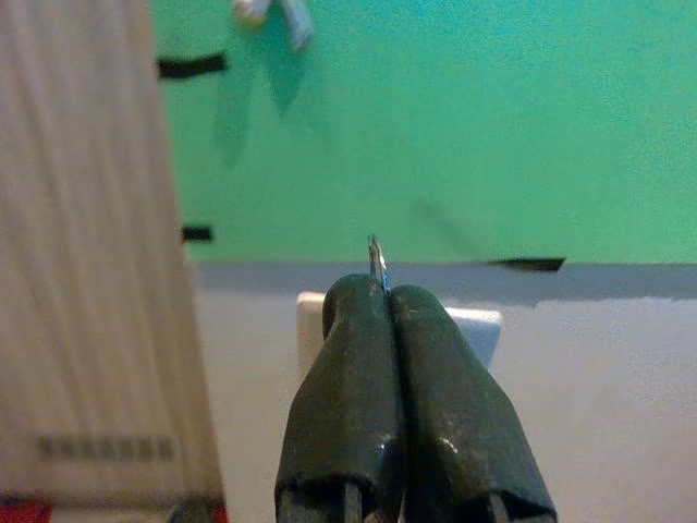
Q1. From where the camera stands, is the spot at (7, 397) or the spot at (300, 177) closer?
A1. the spot at (300, 177)

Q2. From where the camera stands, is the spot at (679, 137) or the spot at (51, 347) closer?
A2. the spot at (679, 137)

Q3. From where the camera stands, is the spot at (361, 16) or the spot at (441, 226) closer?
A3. the spot at (361, 16)

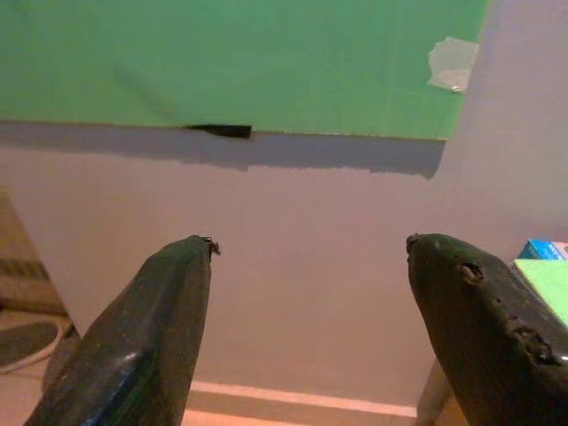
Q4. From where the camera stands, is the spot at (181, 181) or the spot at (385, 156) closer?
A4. the spot at (385, 156)

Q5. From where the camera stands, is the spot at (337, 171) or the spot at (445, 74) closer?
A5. the spot at (445, 74)

